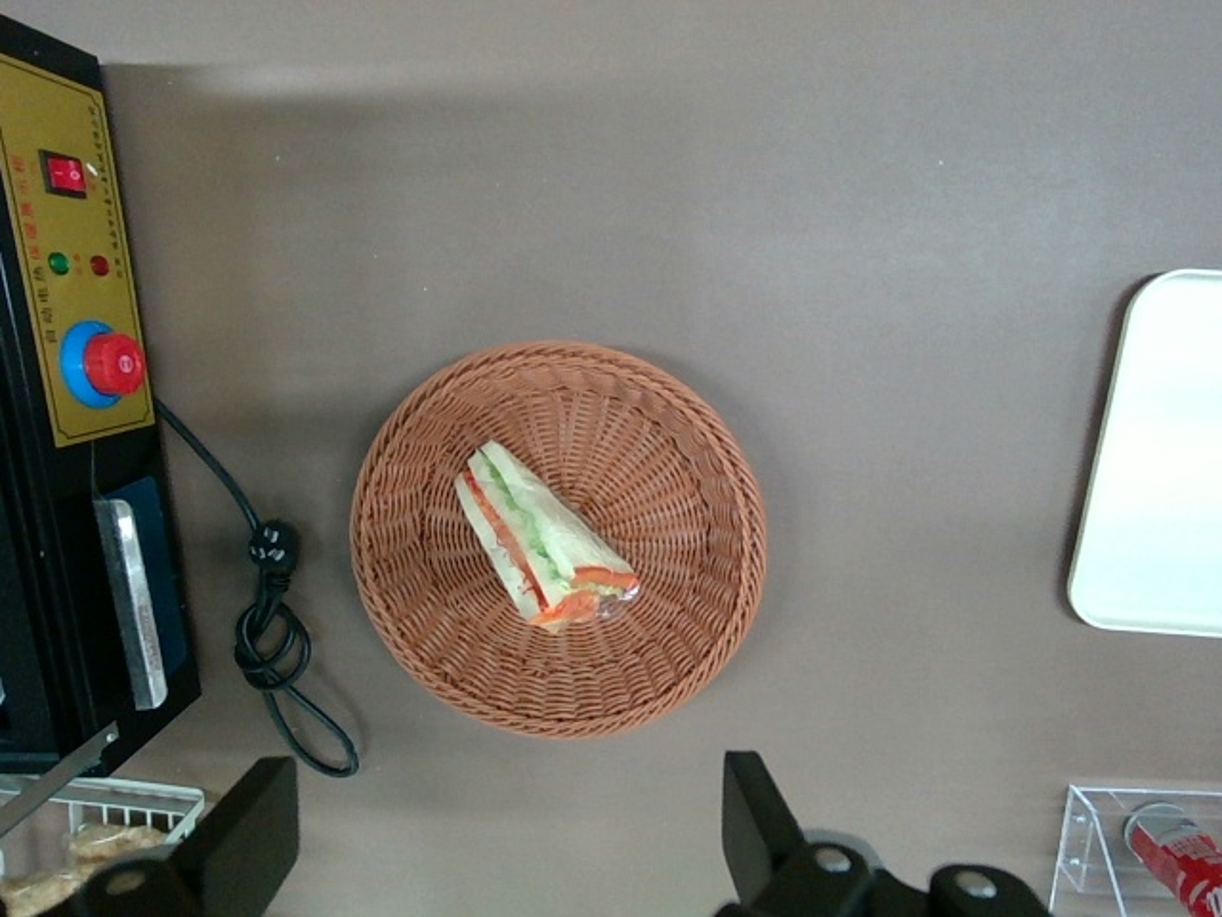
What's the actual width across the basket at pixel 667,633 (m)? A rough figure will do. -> 0.29 m
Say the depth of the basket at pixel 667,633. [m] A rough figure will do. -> 0.56 m
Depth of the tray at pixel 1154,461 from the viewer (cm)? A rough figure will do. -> 54 cm
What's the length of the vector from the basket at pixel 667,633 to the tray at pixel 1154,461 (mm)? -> 378 mm
